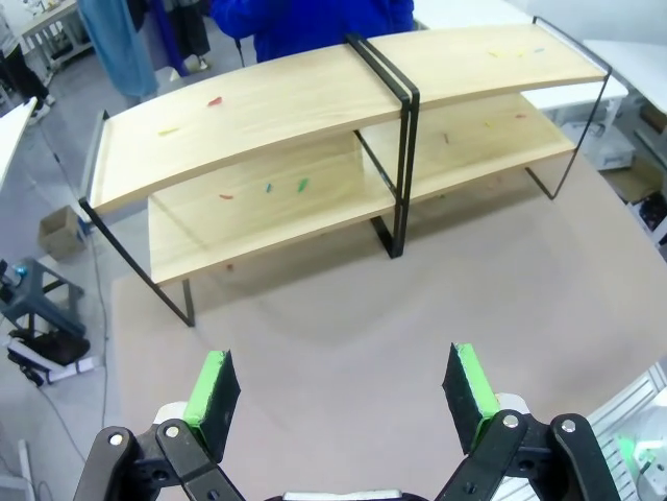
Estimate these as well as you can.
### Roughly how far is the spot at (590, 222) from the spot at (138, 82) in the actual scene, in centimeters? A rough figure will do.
~278 centimeters

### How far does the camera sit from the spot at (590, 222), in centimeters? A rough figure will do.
Somewhere near 72 centimeters.

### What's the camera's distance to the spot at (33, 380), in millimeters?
About 1361 millimeters from the camera.

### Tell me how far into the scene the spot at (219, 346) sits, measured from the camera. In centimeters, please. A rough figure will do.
Depth: 64 centimeters.

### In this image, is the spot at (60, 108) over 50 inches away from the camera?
yep

